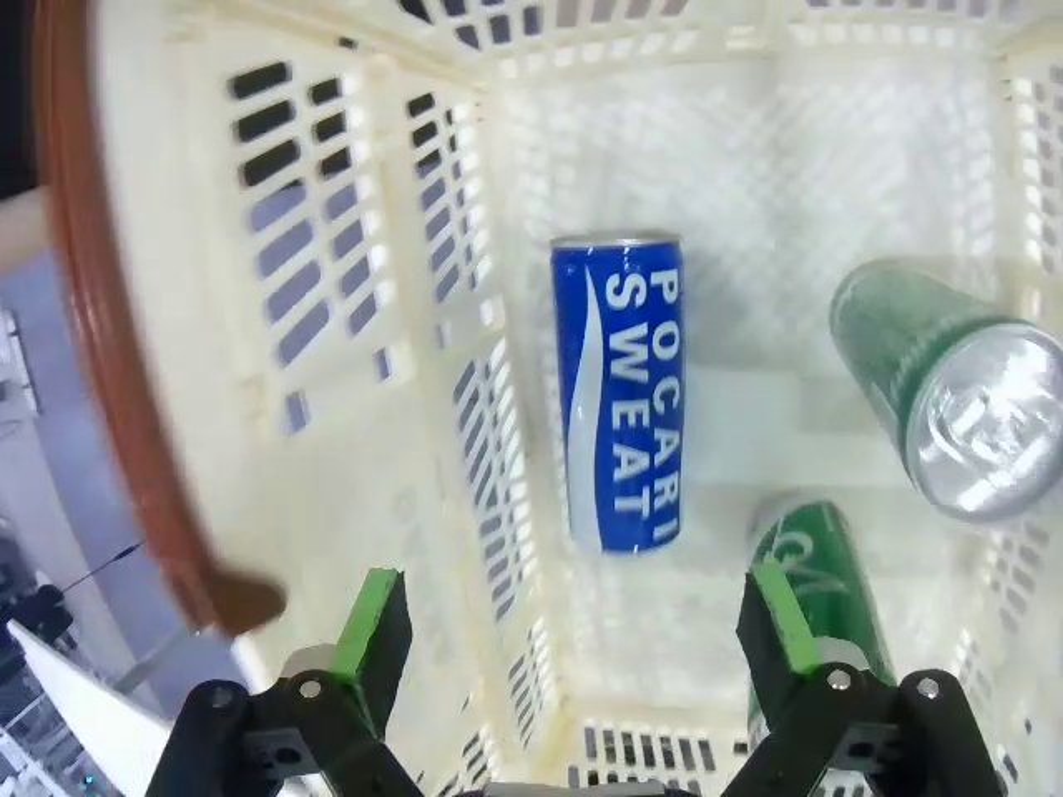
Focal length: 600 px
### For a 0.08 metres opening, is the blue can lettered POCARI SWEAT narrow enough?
yes

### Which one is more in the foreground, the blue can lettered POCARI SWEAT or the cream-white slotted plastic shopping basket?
cream-white slotted plastic shopping basket

